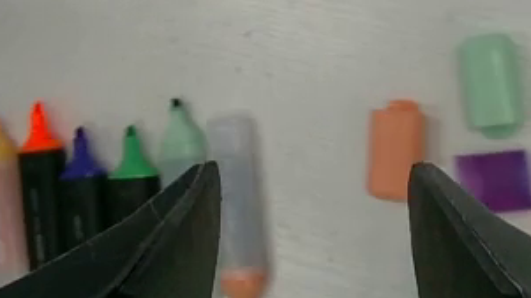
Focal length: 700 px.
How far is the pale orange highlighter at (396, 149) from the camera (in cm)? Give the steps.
Real size ≈ 2.4 cm
Opposite edges: (370, 149), (425, 151)
Size in the image = √((425 - 370)² + (151 - 149)²) = 55 px
Depth = focal length · real size / size in the image = 700 · 2.4 / 55 = 30.5 cm
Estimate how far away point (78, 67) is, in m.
0.388
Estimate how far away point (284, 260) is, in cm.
33.6
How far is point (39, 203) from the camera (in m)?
0.370
